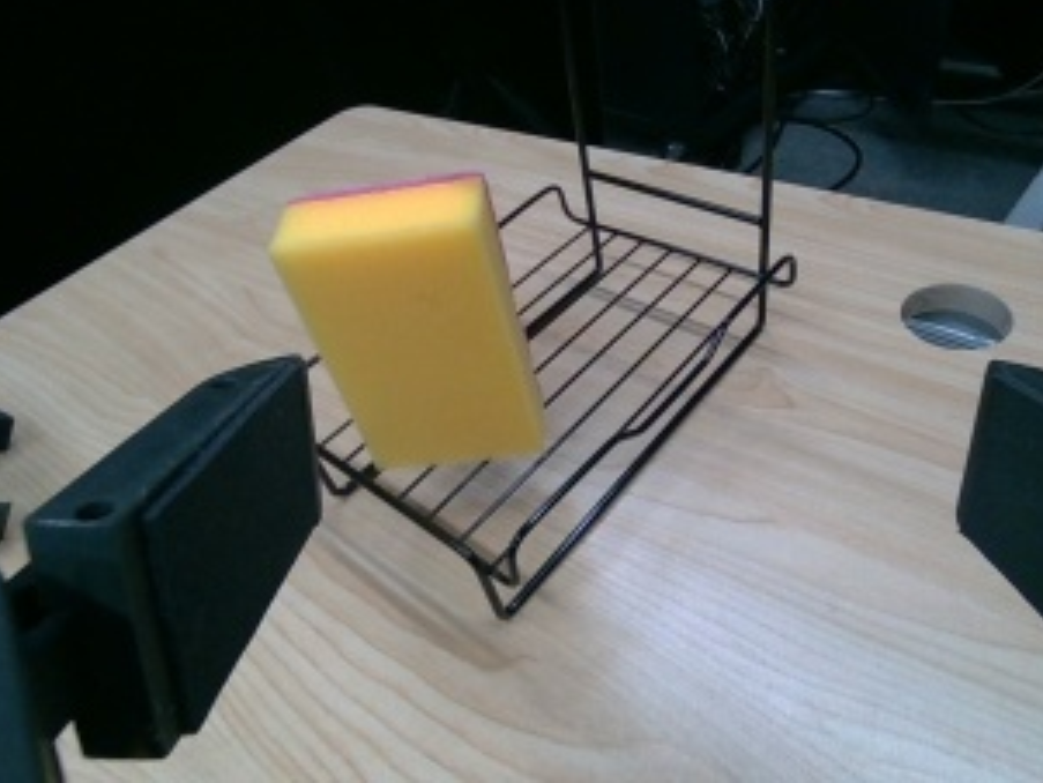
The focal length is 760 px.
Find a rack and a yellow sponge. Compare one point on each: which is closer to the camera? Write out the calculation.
Rack: pixel (642, 310), depth ≈ 41.0 cm
Yellow sponge: pixel (386, 254), depth ≈ 23.4 cm
Depths: 23.4 < 41.0
Closer: yellow sponge
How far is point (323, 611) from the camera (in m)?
0.30
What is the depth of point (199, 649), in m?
0.07
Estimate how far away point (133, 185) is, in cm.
85.8
